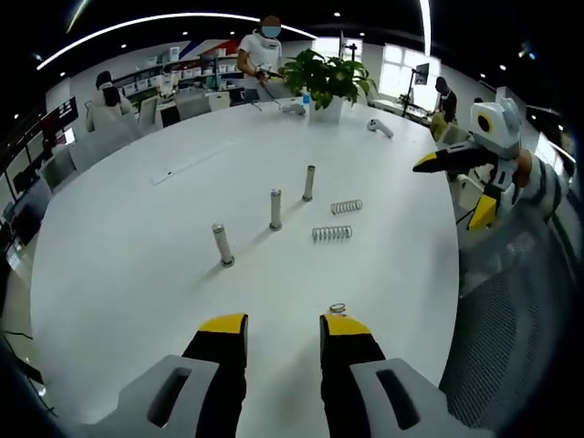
Operator: How far does the spot at pixel (x=170, y=230) lie from the point of view of this shot?
Robot: 24.6 centimeters
Operator: How far away does the spot at pixel (x=182, y=93) sit from the point where this was shot?
Robot: 162.4 centimeters
Operator: For this image, determine the depth of the spot at pixel (x=377, y=74).
Robot: 367.6 centimeters
